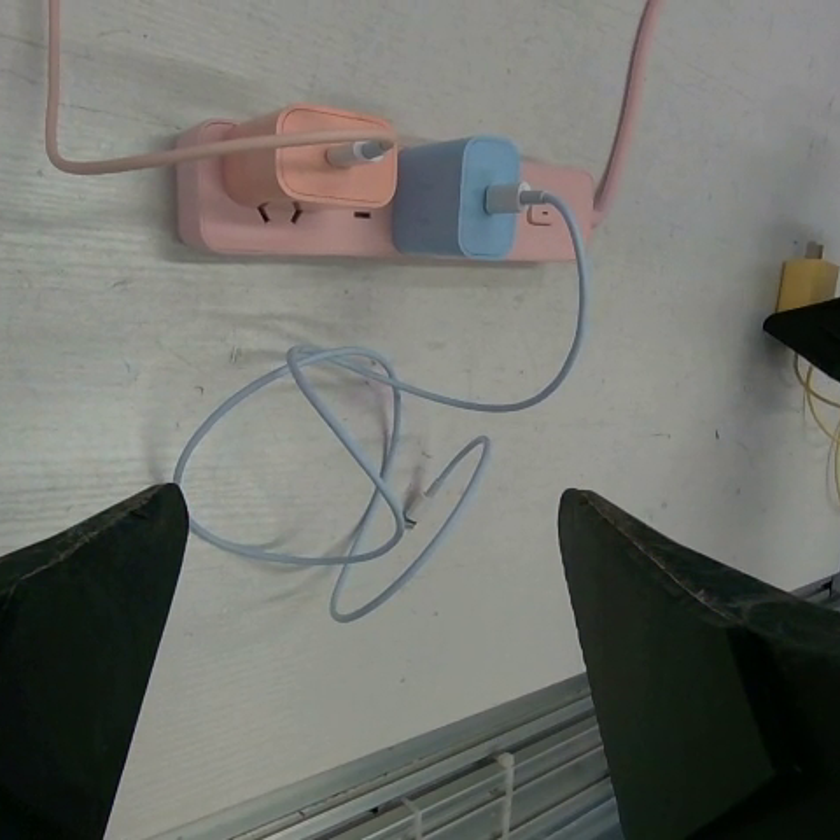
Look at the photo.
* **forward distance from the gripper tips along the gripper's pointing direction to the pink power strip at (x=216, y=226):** 11.8 cm
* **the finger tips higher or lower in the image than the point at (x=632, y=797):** higher
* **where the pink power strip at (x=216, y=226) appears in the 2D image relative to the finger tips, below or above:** above
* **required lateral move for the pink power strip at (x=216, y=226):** left
